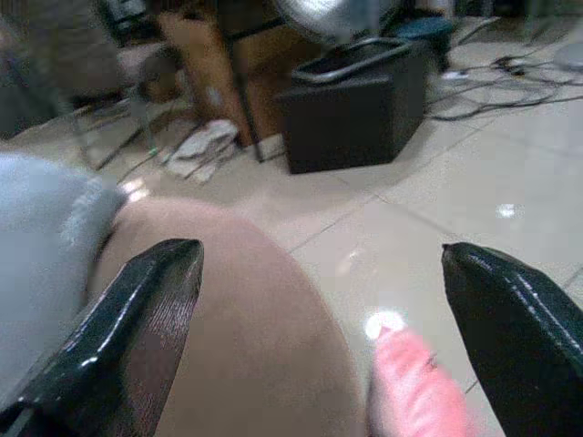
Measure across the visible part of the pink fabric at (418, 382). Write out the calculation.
Actual size: about 8.4 cm
Edge pixels: (373, 382), (455, 382)
Size in pixels = 455 - 373 = 82 px
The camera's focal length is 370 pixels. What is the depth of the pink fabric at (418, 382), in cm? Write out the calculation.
Depth = focal length * actual size / size in pixels = 370 * 8.4 / 82 = 37.9 cm
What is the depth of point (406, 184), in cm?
112.0
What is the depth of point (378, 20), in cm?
110.9
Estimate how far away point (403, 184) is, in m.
1.122
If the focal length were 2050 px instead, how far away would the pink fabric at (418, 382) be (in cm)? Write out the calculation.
Depth = focal length * actual size / size in pixels = 2050 * 8.4 / 82 = 210.0 cm
